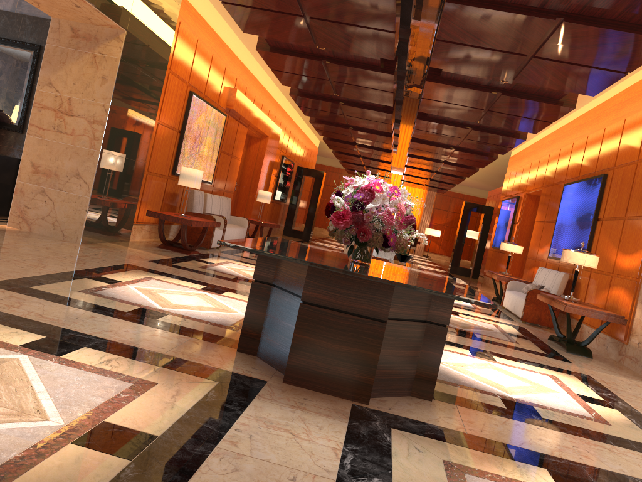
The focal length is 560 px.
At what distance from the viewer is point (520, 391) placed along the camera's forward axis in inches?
171

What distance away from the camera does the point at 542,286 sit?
9.61 meters

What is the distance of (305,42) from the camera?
25.2 ft

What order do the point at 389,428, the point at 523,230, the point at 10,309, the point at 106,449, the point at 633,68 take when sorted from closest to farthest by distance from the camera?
the point at 106,449 < the point at 389,428 < the point at 10,309 < the point at 633,68 < the point at 523,230

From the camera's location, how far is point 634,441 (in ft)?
12.0

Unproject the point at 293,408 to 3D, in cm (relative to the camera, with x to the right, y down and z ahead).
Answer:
(-15, 99, 290)

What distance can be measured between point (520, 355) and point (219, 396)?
412 cm

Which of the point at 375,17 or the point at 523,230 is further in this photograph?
the point at 523,230

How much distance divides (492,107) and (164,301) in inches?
249

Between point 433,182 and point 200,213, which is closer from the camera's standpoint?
point 200,213

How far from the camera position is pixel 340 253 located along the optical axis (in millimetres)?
4395

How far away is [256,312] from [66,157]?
458cm

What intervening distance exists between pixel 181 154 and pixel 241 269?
2732 millimetres

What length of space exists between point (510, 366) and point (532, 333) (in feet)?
9.93

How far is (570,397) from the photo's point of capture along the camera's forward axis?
4.52 m

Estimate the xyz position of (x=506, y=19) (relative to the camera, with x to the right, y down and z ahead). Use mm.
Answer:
(1831, -1958, 5473)

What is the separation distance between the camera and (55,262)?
542 centimetres

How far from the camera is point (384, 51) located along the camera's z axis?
7.30 meters

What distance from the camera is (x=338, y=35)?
7.05m

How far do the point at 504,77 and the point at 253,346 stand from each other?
531 centimetres

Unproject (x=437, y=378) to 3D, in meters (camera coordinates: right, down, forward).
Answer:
(0.88, 1.20, 4.18)

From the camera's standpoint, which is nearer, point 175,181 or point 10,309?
point 10,309

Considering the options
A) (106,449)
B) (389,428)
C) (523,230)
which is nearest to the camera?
(106,449)
